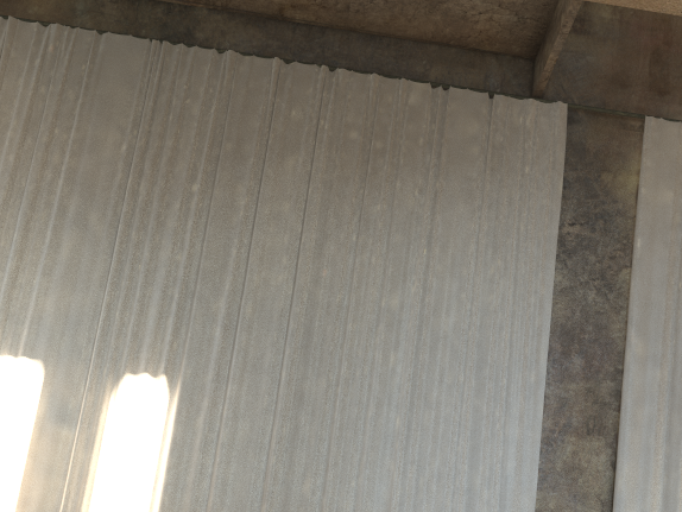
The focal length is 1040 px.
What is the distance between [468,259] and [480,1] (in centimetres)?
307

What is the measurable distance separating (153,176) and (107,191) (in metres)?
0.57

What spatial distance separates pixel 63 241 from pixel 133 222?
827 millimetres

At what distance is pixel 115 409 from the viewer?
37.6 ft

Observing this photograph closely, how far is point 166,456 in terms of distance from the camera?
11.3 m

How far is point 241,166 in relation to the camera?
1283 cm

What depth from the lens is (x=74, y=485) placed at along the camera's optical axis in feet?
36.5

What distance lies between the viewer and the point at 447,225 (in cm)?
1267

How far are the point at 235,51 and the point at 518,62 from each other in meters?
3.57

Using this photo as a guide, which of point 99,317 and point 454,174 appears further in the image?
point 454,174

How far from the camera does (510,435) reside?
38.2 feet

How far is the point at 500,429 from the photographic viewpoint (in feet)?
38.4

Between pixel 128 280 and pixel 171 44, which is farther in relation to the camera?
pixel 171 44

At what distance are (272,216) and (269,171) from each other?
1.88 feet

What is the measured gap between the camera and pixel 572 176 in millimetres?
13230

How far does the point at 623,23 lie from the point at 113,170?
681 cm

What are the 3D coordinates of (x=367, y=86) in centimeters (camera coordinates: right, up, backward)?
(33, 204, -1336)

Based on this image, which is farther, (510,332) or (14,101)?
(14,101)

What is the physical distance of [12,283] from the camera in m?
12.0

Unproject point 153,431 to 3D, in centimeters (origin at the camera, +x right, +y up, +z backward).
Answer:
(-206, -192, -1136)

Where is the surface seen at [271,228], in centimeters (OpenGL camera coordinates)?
(-81, 30, -1252)
